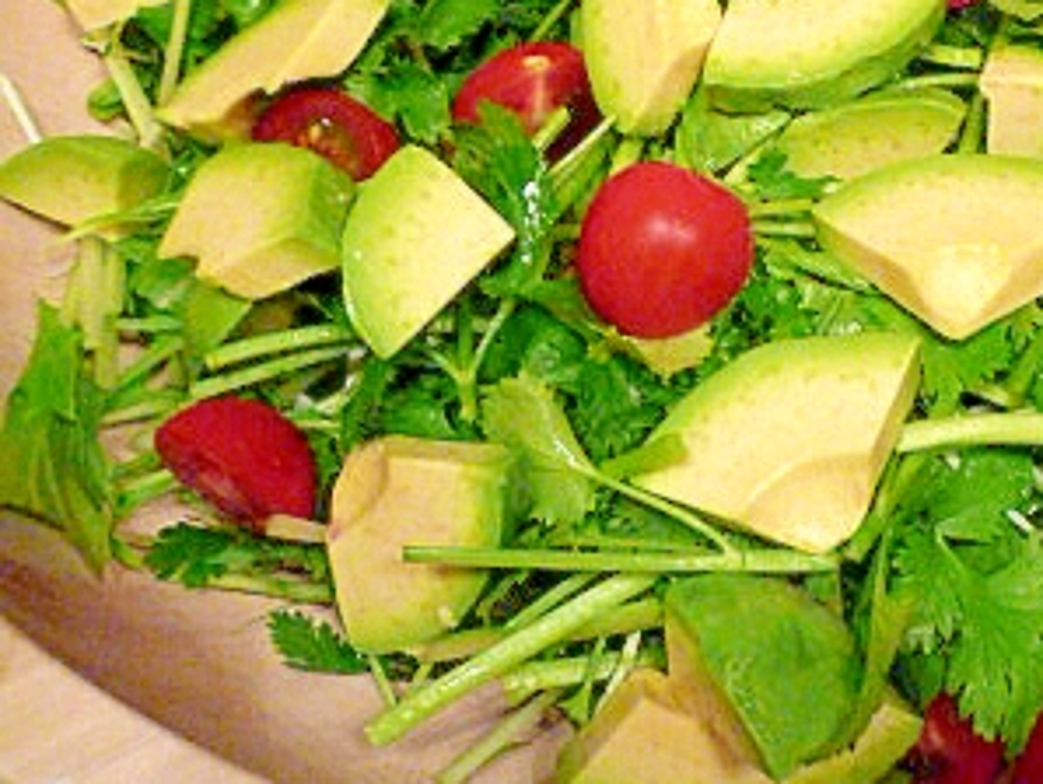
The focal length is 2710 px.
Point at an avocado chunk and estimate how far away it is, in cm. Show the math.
Location: (705, 771)
Opposite edges: (554, 771), (908, 750)
Size in the image = √((908 - 554)² + (771 - 750)²) = 355 px
Real size ≈ 5.2 cm
Distance from the camera = focal length · real size / size in the image = 2710 · 5.2 / 355 = 39.7 cm
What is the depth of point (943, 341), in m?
0.438
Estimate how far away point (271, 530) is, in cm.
42.8
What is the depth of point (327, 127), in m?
0.466
